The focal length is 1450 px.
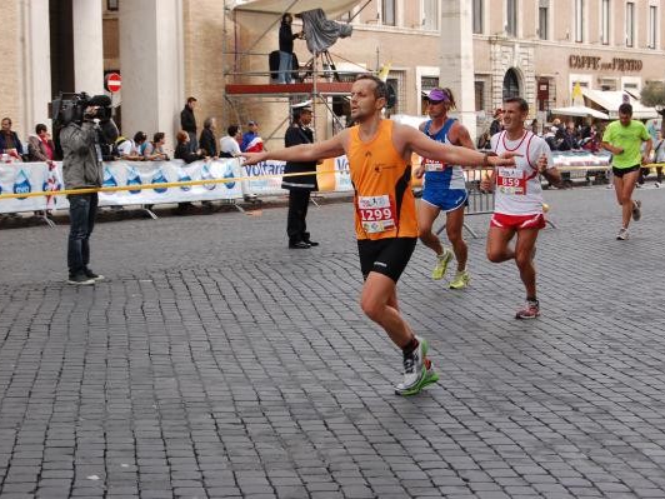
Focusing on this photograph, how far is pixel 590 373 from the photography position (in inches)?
354

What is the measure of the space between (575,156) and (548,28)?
57.5ft

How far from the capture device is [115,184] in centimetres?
2417

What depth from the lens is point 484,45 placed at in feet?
163

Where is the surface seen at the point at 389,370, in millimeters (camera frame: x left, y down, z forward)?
(-360, 767, 9163)

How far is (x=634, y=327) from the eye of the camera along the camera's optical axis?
10.9 meters

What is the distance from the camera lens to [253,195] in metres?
27.2

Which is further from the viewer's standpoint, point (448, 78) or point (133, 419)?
point (448, 78)

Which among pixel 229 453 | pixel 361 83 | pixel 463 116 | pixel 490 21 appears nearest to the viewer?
pixel 229 453

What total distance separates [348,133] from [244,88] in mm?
27056

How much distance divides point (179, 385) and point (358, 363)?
1.33 meters

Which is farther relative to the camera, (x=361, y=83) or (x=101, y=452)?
(x=361, y=83)

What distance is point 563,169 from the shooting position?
36543 mm

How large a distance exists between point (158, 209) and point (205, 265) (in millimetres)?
10593

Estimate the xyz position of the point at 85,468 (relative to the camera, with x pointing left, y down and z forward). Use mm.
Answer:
(1122, 994, 6586)

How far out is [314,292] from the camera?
13.3 metres

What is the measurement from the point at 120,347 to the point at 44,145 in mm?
15356

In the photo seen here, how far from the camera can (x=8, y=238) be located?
2066 cm

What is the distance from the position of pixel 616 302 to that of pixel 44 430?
631 centimetres

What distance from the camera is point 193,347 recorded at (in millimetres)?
10121

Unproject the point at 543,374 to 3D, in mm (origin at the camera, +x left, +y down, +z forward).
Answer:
(-1304, 774, 8956)

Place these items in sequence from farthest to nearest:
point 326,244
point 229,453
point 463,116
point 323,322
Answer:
point 463,116 > point 326,244 > point 323,322 > point 229,453
